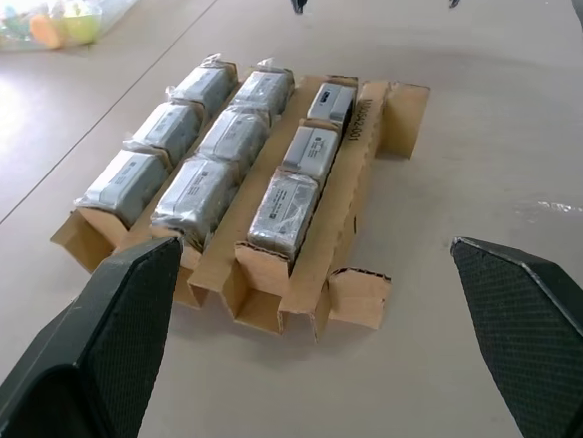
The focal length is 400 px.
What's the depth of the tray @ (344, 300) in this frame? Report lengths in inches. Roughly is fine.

Its depth is about 7 in.

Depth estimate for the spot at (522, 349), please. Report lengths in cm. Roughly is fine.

The camera is 7 cm from the spot at (522, 349).

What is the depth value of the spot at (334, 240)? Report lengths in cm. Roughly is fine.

Somewhere near 18 cm.

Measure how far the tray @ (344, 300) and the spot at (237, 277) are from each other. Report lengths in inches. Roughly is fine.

roughly 2 in

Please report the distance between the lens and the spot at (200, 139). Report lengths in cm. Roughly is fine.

About 24 cm.

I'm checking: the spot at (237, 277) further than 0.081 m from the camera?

yep

